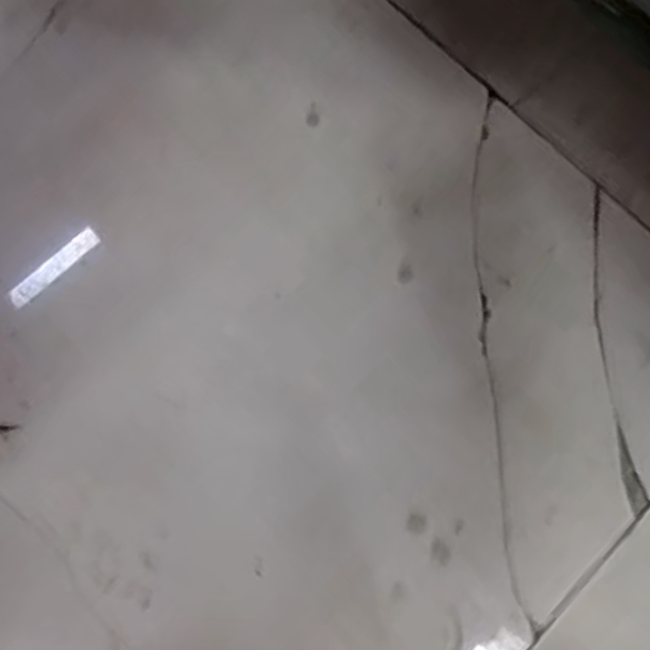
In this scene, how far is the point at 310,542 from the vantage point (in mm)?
476

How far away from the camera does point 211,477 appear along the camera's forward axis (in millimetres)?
479

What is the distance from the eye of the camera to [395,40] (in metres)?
0.56

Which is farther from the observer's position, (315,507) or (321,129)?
(321,129)

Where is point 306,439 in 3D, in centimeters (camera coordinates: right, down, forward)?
(-1.1, 6.4, 48.7)

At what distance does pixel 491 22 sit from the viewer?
0.54 meters

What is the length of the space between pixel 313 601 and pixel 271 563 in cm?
3.0

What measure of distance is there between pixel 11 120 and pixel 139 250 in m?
0.12

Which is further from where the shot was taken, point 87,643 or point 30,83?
point 30,83

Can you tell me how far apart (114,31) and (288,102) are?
0.12m

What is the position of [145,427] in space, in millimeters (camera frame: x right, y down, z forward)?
(-102, 58, 479)

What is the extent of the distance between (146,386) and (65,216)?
4.48 inches

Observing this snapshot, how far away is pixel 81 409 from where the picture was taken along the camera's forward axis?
18.74 inches

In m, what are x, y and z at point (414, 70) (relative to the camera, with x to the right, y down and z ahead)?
(0.059, -0.167, 0.552)

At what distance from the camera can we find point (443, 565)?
48.4 centimetres

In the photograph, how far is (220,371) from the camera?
1.600 feet

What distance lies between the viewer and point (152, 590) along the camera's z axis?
46.9 cm

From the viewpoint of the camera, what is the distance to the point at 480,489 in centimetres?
49.7

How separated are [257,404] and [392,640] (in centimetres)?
14.4

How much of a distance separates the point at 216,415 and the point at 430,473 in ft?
0.41

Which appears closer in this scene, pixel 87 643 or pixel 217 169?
pixel 87 643
